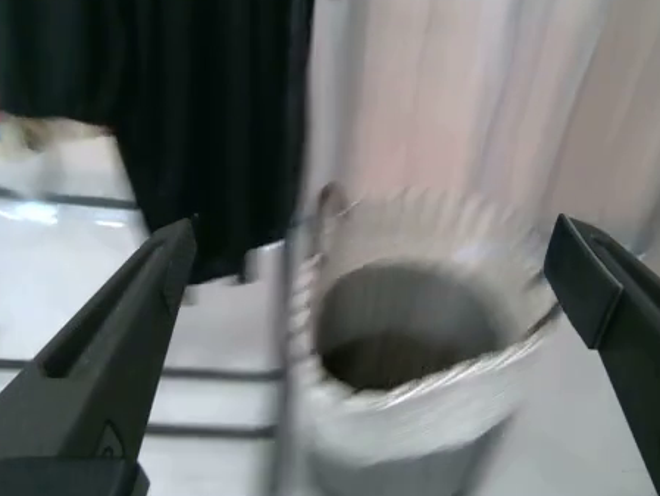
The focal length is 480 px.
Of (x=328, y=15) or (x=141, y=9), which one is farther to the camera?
(x=328, y=15)

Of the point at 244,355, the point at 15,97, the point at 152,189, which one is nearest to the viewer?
the point at 15,97

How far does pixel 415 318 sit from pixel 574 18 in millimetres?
911

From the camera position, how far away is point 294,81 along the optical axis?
0.618 m

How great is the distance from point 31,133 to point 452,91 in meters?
1.097

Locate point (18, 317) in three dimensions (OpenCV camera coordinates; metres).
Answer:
(-0.718, 0.159, 1.095)

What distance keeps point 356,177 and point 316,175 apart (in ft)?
0.457

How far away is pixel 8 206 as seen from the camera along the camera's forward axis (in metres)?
1.477

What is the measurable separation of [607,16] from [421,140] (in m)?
0.566

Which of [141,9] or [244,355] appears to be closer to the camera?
[141,9]

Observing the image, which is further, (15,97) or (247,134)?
(247,134)

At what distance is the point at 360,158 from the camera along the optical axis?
1445 millimetres

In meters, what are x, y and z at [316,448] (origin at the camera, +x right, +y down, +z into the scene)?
(-0.018, 0.271, 0.648)

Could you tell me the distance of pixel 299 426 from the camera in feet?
2.969

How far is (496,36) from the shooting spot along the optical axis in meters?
1.247

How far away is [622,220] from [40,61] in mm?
1644

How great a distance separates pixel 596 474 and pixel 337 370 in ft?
1.683

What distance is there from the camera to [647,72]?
1296mm

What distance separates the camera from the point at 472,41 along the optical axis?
1.263 m

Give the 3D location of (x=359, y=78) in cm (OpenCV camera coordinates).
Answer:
(8.1, -47.1, 131.7)

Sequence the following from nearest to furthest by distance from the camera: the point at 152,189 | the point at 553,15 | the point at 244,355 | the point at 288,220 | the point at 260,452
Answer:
the point at 152,189 → the point at 288,220 → the point at 260,452 → the point at 244,355 → the point at 553,15

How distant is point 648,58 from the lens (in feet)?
4.184

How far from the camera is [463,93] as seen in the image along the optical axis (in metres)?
1.335
